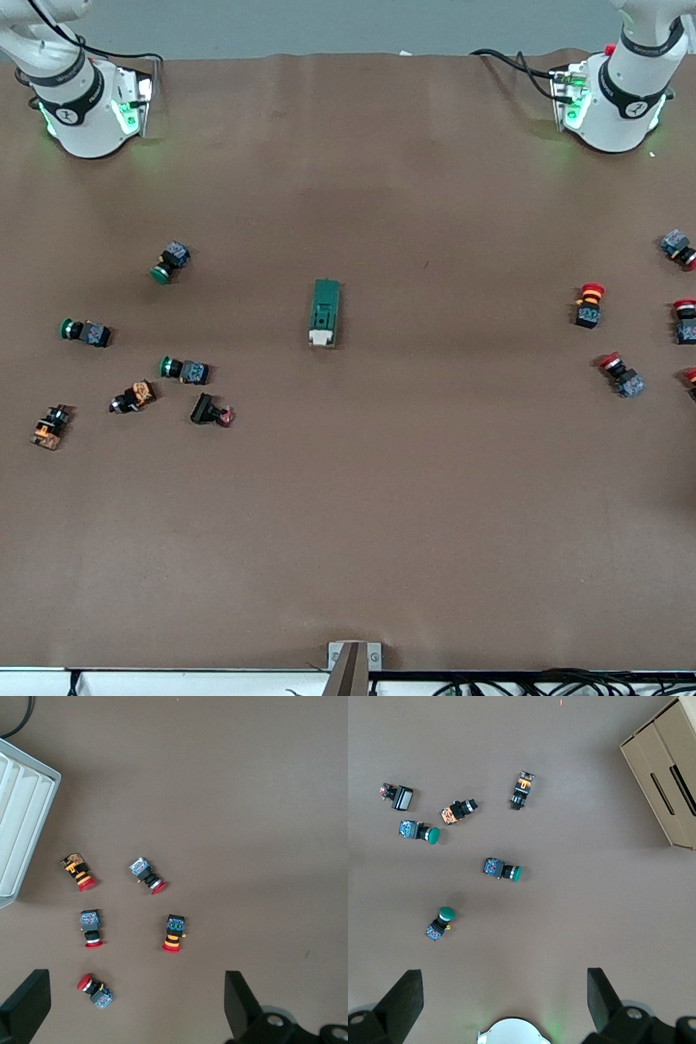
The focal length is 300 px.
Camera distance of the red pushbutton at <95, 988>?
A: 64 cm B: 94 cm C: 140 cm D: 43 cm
A
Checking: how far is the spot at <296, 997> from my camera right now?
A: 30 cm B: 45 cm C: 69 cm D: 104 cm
C
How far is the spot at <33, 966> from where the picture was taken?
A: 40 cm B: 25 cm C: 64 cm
C
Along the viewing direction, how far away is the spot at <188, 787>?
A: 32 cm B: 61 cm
B
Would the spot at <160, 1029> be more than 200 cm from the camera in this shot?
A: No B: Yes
A
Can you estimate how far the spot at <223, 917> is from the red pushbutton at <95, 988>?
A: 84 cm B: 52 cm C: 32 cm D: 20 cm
C
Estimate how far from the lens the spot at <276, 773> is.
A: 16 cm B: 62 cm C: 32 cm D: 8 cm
B
